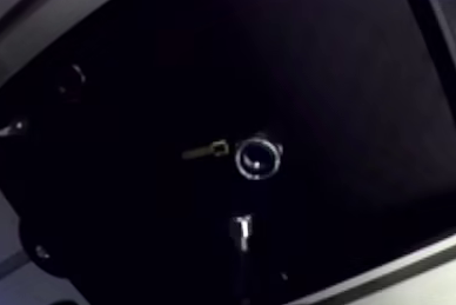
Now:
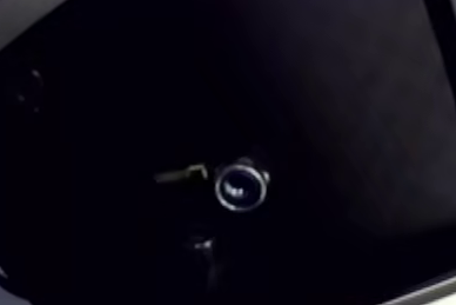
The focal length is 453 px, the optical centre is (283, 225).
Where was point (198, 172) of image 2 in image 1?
[220, 147]
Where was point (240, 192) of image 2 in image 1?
[257, 163]
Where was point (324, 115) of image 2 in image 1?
[327, 95]
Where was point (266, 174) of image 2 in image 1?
[279, 146]
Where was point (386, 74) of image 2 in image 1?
[377, 57]
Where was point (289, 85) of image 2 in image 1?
[295, 70]
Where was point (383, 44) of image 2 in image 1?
[373, 31]
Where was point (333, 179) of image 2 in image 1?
[337, 151]
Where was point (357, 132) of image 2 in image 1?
[356, 108]
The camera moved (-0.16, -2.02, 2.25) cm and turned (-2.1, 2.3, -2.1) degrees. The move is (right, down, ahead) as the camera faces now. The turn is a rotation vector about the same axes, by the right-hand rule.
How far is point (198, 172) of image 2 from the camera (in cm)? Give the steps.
Same point in image 1: (220, 147)
Lens distortion: small
Corrected for the turn = (220, 147) rotated by (2.1, -2.3, 2.1) degrees = (204, 127)
Disparity in y = 127 - 172 = -45 px
Pixels from centre = 127 - 225 = -98 px
Depth = (focal length · move down - pixels from centre · move ahead) / disparity = (453 · (-2.02) - (-98) · 2.25) / (-45) = (-915.06 - (-220.5)) / (-45) = -694.56 / (-45) = 15.4 cm
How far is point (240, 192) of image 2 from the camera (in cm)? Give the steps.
Same point in image 1: (257, 163)
Lens distortion: small
Corrected for the turn = (257, 163) rotated by (2.1, -2.3, 2.1) degrees = (241, 145)
Disparity in y = 145 - 192 = -47 px
Pixels from centre = 145 - 225 = -80 px
Depth = (focal length · move down - pixels from centre · move ahead) / disparity = (453 · (-2.02) - (-80) · 2.25) / (-47) = (-915.06 - (-180)) / (-47) = -735.06 / (-47) = 15.6 cm
